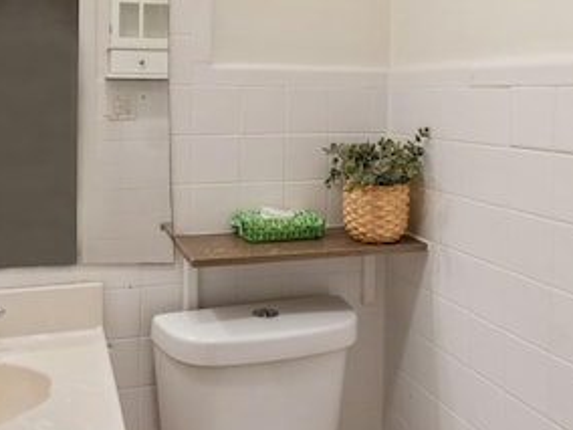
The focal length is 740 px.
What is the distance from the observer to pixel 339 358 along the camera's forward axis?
158 cm

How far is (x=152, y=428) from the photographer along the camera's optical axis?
1633mm

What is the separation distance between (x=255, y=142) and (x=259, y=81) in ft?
0.44

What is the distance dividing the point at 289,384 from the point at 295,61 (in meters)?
0.72

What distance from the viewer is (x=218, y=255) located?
1445mm

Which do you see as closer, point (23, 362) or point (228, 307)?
point (23, 362)

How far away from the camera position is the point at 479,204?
4.70ft

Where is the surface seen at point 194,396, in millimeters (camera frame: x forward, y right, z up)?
(1475, -185, -364)

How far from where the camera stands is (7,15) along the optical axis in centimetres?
145

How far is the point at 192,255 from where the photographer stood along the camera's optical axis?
4.73 feet

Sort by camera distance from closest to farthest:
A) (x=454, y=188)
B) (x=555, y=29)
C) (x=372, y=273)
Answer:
1. (x=555, y=29)
2. (x=454, y=188)
3. (x=372, y=273)

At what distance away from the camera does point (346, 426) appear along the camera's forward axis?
1814 mm

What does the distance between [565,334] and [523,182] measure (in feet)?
0.87

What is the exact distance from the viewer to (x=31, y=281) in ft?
4.97

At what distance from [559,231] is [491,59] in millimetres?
367

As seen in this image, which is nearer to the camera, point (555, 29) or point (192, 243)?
point (555, 29)

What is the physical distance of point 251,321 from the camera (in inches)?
60.7

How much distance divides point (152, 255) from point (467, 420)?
73 cm

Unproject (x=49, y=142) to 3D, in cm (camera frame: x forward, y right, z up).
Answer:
(150, -49, 15)

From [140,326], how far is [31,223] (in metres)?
0.32

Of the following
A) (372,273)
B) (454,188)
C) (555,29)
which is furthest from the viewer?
(372,273)

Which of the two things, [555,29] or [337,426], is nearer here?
[555,29]

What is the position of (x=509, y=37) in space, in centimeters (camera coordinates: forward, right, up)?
(135, 39, 31)
